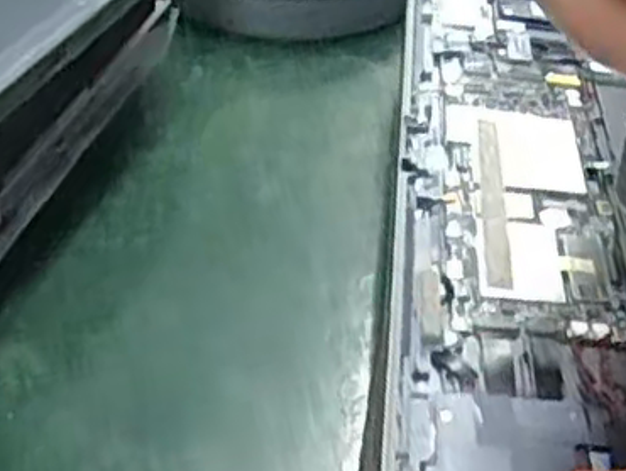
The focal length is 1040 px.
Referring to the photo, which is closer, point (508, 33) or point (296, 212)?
point (296, 212)

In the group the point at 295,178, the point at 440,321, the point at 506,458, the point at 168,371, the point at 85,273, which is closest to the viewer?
the point at 506,458

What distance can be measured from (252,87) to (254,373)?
0.135 meters

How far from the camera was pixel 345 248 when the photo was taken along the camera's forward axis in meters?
0.300

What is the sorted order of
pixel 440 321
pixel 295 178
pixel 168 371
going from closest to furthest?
pixel 440 321 → pixel 168 371 → pixel 295 178

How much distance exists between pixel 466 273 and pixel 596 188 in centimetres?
5.9

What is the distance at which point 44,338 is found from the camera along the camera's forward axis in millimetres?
266

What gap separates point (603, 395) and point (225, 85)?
192mm

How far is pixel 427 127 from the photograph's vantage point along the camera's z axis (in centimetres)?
30.1

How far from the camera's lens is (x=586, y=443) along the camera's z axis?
0.692ft

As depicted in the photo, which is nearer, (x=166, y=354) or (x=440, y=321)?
(x=440, y=321)

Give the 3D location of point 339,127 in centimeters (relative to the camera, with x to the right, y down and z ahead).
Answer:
(0.9, -3.6, 34.5)

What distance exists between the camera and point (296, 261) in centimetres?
29.7

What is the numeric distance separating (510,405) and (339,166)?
129mm

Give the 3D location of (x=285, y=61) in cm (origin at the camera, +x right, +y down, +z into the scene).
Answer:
(-1.0, -6.4, 38.4)

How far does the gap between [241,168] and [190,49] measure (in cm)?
7.0

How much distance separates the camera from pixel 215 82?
0.367m

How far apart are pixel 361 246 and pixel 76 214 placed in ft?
0.262

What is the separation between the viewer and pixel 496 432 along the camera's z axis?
0.210 m

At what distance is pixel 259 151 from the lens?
337 millimetres

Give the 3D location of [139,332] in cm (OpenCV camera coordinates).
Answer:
(-4.2, 2.3, 27.3)

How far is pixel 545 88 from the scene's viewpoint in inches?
12.76

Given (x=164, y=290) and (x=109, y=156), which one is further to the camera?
(x=109, y=156)
